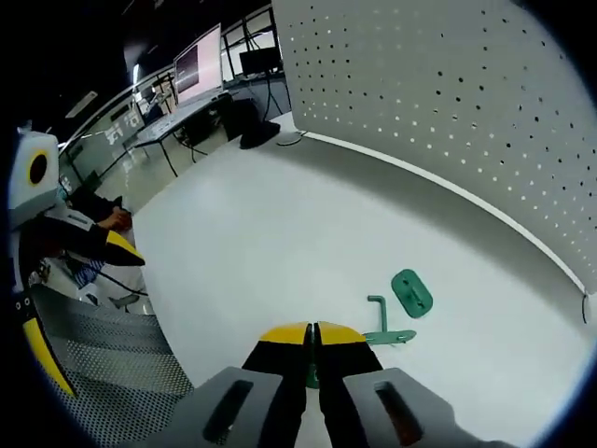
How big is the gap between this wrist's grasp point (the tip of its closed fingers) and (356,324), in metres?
0.038

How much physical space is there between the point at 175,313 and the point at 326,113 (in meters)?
0.365

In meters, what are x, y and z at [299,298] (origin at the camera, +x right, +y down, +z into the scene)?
(-0.009, 0.060, 0.167)

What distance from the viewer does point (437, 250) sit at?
17.4 cm

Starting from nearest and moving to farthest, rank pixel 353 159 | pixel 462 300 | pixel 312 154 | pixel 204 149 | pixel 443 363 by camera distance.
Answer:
pixel 443 363 < pixel 462 300 < pixel 353 159 < pixel 312 154 < pixel 204 149

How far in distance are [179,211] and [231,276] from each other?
183 mm

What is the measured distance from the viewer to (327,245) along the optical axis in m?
0.198

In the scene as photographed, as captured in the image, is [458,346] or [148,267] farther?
[148,267]

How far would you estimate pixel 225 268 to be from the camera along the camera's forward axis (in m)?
0.196

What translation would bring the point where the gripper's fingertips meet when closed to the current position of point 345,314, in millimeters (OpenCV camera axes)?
(18, 15, 25)

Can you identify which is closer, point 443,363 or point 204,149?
point 443,363

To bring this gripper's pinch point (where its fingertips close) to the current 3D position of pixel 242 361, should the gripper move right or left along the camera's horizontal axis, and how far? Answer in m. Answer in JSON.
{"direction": "left", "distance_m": 0.068}

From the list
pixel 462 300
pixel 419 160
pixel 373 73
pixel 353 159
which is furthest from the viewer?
pixel 353 159

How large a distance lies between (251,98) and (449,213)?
2.615m

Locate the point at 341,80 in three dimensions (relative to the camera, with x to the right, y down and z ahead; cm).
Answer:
(4.7, -22.2, 23.1)

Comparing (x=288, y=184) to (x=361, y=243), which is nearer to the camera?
(x=361, y=243)

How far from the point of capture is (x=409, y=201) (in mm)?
223

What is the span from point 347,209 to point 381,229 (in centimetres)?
4.7

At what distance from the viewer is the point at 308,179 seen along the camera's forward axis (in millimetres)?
274

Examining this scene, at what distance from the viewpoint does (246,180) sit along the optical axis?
0.297 meters

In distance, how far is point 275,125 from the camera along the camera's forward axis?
1.315 feet

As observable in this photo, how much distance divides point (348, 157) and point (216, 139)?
10.157 ft

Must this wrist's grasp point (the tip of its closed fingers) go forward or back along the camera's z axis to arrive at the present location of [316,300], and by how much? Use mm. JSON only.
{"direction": "forward", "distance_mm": 36}

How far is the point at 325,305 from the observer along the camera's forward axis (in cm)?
15.9

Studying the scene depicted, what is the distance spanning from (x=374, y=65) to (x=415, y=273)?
25.4 centimetres

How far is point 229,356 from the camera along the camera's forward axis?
13.6 centimetres

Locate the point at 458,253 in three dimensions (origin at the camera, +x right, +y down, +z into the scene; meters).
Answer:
(0.158, 0.026, 0.167)
